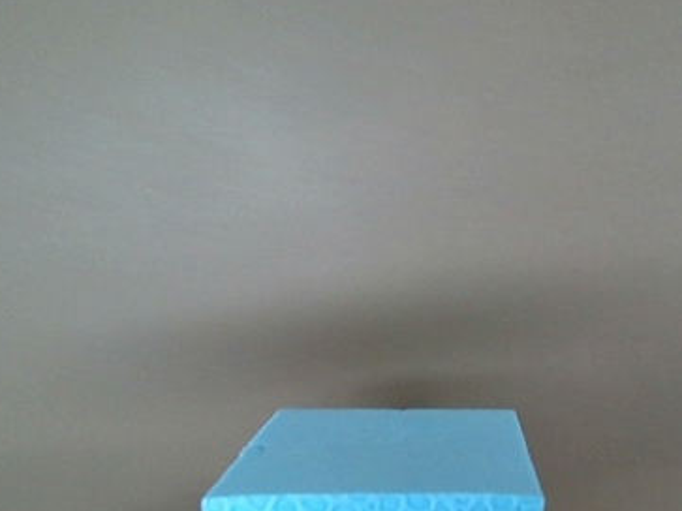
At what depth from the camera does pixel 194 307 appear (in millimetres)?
286

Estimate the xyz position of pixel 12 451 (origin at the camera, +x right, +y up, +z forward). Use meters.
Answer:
(-0.124, -0.075, 0.285)

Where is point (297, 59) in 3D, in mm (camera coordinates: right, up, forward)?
(-15, 73, 285)

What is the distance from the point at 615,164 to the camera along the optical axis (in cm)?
29.0

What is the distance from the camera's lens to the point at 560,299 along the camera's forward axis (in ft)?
0.953

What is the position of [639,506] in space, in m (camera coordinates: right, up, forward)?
(0.129, -0.108, 0.294)

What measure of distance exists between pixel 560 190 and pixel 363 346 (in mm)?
101

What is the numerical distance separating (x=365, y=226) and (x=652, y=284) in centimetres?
12.2

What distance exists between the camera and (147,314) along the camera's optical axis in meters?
0.286

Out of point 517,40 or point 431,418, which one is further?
point 517,40

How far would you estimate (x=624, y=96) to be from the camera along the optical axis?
0.951 ft

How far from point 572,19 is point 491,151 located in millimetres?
61

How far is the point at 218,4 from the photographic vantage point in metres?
0.284

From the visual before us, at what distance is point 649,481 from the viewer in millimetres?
293

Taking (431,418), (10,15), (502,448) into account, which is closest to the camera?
(502,448)

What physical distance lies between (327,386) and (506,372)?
73 millimetres

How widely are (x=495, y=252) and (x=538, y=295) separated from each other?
25mm

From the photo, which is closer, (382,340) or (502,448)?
(502,448)

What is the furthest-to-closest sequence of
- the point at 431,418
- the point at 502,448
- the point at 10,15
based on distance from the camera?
the point at 10,15, the point at 431,418, the point at 502,448

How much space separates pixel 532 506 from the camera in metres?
0.126

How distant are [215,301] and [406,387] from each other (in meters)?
0.082

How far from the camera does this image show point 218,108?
285mm

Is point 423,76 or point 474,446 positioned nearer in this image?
point 474,446
